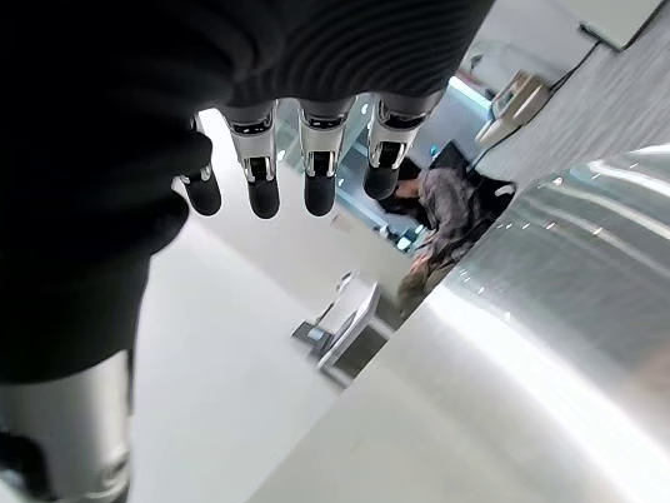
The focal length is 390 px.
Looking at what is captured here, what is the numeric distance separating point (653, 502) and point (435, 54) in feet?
0.533

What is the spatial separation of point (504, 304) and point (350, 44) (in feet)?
0.832

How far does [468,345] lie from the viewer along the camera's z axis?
0.910 feet

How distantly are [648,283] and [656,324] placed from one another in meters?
0.030

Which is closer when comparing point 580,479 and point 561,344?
point 580,479

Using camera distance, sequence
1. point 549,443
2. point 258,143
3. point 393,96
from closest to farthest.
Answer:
point 393,96
point 258,143
point 549,443

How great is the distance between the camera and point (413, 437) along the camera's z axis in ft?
0.826

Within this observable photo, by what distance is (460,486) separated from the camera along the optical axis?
0.659ft

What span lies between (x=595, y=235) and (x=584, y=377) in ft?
0.328

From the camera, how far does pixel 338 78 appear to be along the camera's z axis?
7.7cm

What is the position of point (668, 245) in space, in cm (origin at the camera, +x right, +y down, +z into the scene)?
(15.5, -0.2, 20.2)

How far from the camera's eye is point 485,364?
251mm

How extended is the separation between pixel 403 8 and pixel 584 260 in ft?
0.764

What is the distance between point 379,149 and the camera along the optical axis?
14.9cm

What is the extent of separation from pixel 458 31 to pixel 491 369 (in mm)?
214

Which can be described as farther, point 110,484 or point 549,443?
point 549,443

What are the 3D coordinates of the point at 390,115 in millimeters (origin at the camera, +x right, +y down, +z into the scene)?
(15, -38, 115)

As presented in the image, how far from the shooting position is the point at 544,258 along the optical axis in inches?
11.20

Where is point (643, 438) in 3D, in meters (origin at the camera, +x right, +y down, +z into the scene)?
(0.110, 0.068, 0.151)

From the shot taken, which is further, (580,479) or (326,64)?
(580,479)

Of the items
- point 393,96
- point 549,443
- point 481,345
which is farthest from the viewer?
point 481,345

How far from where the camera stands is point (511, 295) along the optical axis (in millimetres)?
287

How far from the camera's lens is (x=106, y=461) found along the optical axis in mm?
63
